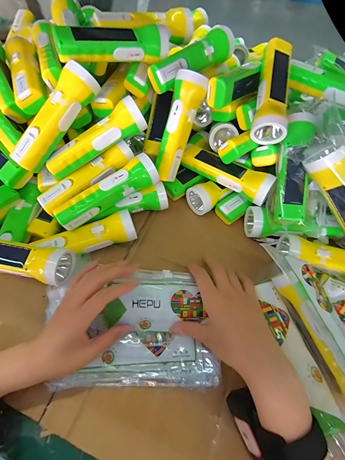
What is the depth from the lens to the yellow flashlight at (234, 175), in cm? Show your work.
Edge pixels: (184, 150), (269, 192)
True span across the view ≈ 16.3 cm
Apparent span = √((269 - 184)² + (192 - 150)²) = 95 px
Focal length ≈ 230 px
Depth = focal length × true span / apparent span = 230 × 16.3 / 95 = 39.5 cm
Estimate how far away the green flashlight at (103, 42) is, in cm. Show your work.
Edge pixels: (54, 43), (169, 43)
True span across the view ≈ 17.5 cm
Apparent span = 169 - 54 = 115 px
Depth = focal length × true span / apparent span = 230 × 17.5 / 115 = 35.0 cm
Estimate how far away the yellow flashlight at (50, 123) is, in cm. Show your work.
Edge pixels: (87, 70), (16, 163)
True span across the view ≈ 17.5 cm
Apparent span = √((87 - 16)² + (163 - 70)²) = 117 px
Depth = focal length × true span / apparent span = 230 × 17.5 / 117 = 34.4 cm
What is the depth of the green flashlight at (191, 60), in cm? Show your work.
Edge pixels: (151, 85), (233, 34)
True span across the view ≈ 16.3 cm
Apparent span = √((233 - 151)² + (85 - 34)²) = 97 px
Depth = focal length × true span / apparent span = 230 × 16.3 / 97 = 38.6 cm
